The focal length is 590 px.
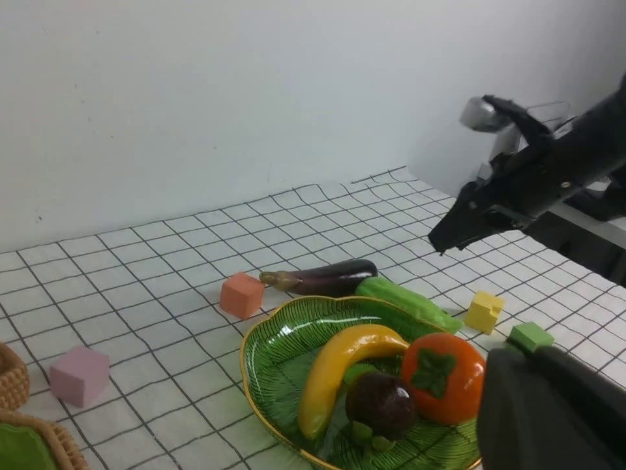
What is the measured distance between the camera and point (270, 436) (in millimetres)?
512

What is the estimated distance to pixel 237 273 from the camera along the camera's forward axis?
0.728 metres

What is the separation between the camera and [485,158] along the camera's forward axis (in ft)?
4.325

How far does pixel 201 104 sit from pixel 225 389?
0.374 metres

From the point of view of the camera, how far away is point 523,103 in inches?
51.64

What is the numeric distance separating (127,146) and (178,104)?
3.21 inches

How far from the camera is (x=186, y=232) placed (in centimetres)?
79.1

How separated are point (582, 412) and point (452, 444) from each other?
1.559 feet

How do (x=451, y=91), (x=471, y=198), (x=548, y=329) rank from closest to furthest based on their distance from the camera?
(x=471, y=198), (x=548, y=329), (x=451, y=91)

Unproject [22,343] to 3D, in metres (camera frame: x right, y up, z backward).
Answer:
(-0.275, -0.103, -0.552)

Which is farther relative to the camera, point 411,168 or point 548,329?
point 411,168

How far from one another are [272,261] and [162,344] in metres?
0.222

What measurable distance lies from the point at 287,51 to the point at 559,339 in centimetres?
51.1

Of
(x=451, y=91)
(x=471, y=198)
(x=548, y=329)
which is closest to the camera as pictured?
(x=471, y=198)

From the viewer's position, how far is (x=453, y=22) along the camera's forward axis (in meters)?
1.003

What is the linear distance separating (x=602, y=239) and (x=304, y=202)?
63.4cm

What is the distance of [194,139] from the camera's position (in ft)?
2.523

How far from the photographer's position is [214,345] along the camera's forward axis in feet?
1.969

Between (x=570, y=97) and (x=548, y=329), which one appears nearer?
(x=548, y=329)

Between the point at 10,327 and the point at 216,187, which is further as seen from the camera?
the point at 216,187

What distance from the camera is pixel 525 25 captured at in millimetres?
1148

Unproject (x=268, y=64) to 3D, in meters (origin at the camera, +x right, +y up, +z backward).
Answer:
(-0.059, 0.227, -0.787)

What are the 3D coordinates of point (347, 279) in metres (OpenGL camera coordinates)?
(0.042, -0.054, -0.715)
